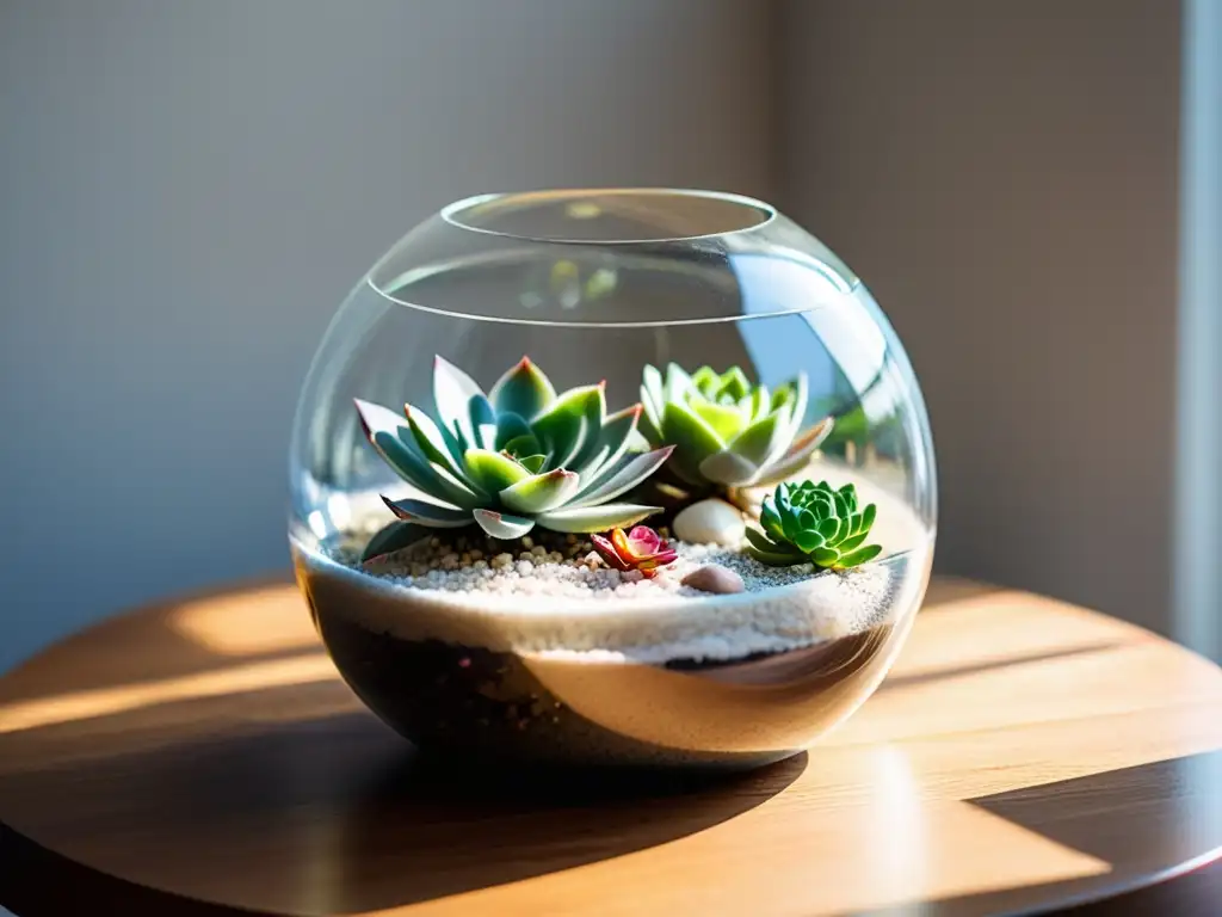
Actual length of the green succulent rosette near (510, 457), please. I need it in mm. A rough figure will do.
86mm

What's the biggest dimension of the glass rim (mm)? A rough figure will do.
112mm

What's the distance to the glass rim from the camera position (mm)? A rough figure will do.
871mm

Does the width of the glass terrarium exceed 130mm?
Yep

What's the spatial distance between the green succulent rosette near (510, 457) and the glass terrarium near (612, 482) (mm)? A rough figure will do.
32mm

